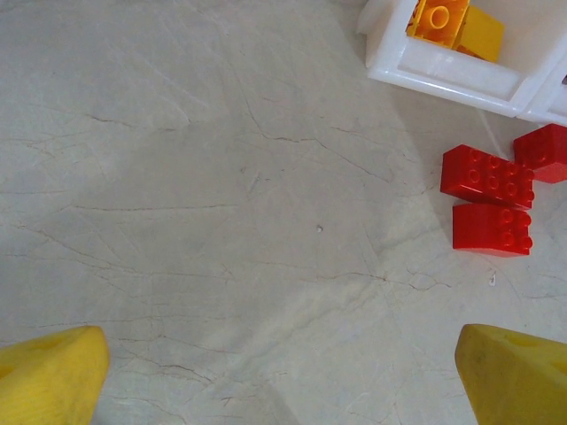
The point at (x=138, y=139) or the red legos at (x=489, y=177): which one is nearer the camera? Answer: point at (x=138, y=139)
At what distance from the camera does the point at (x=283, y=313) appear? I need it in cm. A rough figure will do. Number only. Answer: 21
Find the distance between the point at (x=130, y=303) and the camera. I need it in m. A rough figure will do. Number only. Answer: 0.18
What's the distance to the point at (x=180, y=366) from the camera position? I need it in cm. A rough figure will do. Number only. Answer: 19
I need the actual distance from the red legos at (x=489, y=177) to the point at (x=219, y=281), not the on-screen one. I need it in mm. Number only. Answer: 197
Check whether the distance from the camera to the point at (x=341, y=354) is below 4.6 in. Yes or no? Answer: no
